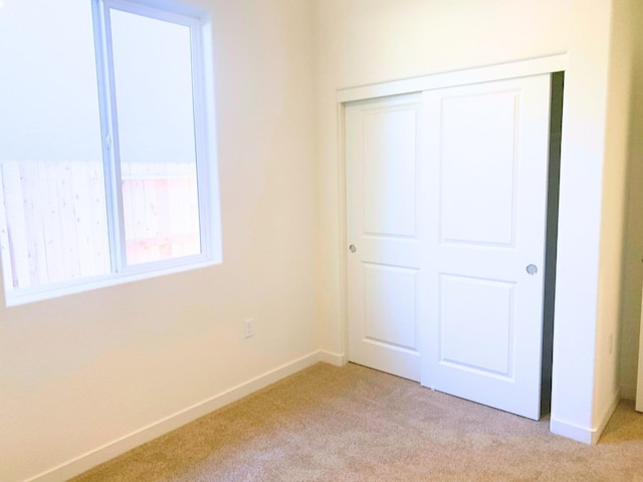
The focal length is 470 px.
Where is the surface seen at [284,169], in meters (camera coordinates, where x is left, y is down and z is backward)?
(0.26, -0.51, -3.35)

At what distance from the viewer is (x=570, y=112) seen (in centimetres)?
241

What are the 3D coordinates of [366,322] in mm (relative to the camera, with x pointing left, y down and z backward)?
(-335, 614, -3543)

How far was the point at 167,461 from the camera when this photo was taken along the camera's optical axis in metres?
2.44

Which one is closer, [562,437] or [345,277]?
[562,437]

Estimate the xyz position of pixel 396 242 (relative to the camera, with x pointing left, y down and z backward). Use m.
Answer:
(-0.52, 0.01, -3.29)

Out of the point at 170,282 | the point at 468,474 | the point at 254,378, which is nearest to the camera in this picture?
the point at 468,474

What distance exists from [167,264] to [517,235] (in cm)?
206

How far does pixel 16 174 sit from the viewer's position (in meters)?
2.21

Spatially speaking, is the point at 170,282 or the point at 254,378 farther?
the point at 254,378

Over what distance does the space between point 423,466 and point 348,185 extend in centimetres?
195

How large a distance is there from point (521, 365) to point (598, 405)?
16.5 inches

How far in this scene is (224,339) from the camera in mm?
3018

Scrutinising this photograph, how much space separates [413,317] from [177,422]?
1660mm

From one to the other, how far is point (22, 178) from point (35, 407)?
107 cm

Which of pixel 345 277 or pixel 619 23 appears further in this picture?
pixel 345 277

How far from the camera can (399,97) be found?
3152mm

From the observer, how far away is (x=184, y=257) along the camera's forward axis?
9.53 ft

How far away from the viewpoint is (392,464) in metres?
2.37

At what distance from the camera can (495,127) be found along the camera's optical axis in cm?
273

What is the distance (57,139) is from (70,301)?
808 mm

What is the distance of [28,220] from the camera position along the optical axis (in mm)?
2268

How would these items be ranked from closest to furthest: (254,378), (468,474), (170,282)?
(468,474) → (170,282) → (254,378)
